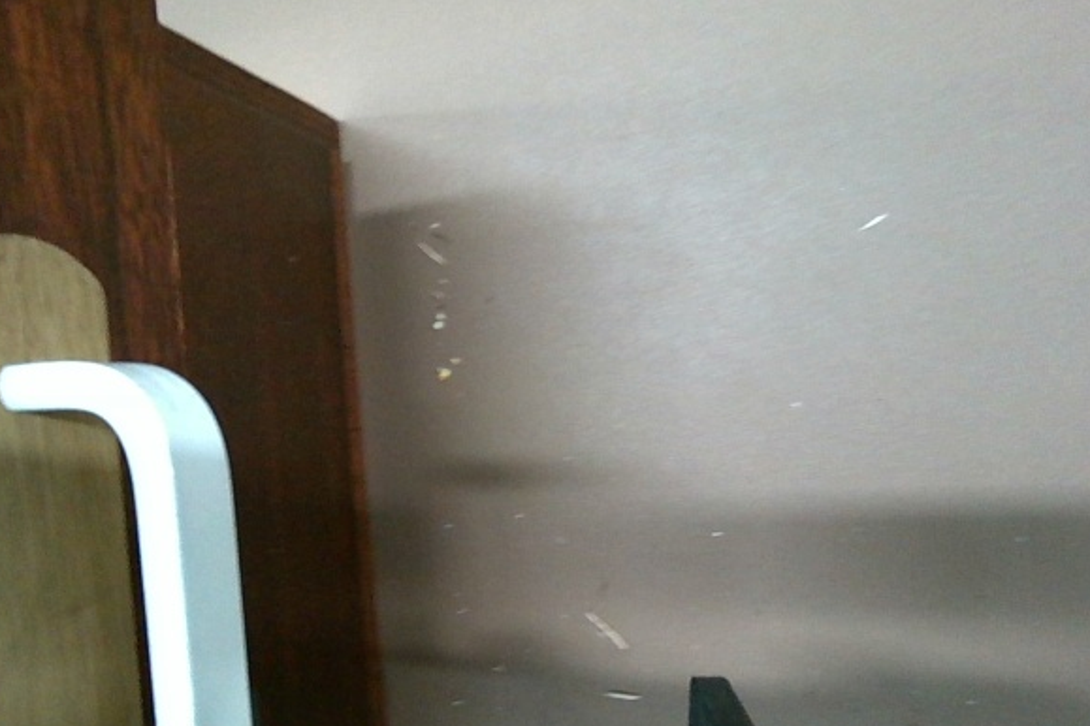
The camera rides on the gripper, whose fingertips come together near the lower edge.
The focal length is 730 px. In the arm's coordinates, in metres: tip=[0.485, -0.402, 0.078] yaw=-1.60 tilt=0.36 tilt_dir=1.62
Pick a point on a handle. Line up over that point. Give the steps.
Handle: pixel (191, 587)
Where the gripper would land: (583, 584)
Gap right in the picture ≈ -0.015 m
Gap up in the picture ≈ 0.047 m
Picture right, in the arm's axes = (cos(yaw), sin(yaw)) = (cos(-1.60), sin(-1.60)) = (-0.029, -1.000)
Picture up, in the arm's axes = (-sin(yaw), cos(yaw)) = (1.000, -0.029)
Move = gap right × picture right + gap up × picture up = -0.015 × (-0.029, -1.000) + 0.047 × (1.000, -0.029) = (0.047, 0.014) m
Goal = tip + move = (0.485, -0.402) + (0.047, 0.014) = (0.532, -0.388) m
Length of the move = √(0.047² + 0.014²) = 0.049 m
Lined up before moving (within 0.02 m)? 0.049 ≥ 0.02, so no
